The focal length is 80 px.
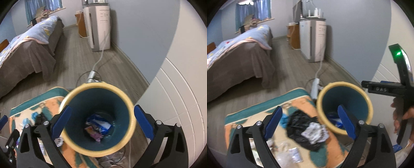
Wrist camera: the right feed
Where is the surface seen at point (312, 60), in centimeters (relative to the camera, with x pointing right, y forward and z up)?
(2.9, 103.3, 33.8)

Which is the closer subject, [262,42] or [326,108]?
[326,108]

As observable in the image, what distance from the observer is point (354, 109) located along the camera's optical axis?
39.6 cm

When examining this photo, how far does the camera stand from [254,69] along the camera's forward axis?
538mm

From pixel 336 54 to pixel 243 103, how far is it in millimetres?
1159

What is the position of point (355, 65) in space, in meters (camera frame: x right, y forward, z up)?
(0.427, 0.654, 0.193)

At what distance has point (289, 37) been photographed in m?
1.334

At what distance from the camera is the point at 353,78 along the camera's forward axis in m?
0.718

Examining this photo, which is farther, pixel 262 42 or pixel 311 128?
pixel 262 42

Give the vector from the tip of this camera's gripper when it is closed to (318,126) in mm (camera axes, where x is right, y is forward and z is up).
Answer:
(26, 101, -96)

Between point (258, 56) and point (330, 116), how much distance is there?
0.716m

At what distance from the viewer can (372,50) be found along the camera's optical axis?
1.387 ft

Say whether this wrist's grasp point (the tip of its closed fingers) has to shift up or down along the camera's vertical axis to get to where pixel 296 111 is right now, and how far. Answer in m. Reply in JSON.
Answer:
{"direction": "down", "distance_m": 0.054}

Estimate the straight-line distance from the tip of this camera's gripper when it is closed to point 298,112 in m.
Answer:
0.143

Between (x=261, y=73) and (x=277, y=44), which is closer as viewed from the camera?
(x=261, y=73)

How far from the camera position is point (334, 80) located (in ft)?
2.602

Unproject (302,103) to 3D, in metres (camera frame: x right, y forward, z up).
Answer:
(-0.035, 0.329, -0.079)

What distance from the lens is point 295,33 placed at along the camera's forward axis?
121.0 cm

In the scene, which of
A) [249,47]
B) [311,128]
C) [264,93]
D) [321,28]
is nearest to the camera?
[311,128]

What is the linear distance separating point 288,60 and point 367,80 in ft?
3.424

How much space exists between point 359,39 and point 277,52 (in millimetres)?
1401

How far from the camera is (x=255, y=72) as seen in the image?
1.807 feet

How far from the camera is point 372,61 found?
0.466 metres

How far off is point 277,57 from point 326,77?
889mm

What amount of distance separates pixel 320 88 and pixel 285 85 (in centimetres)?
33.7

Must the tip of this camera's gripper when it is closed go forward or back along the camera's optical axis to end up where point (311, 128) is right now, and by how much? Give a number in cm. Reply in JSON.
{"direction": "forward", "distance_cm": 9.5}

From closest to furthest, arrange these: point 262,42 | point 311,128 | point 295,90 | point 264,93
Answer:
point 311,128 < point 295,90 < point 262,42 < point 264,93
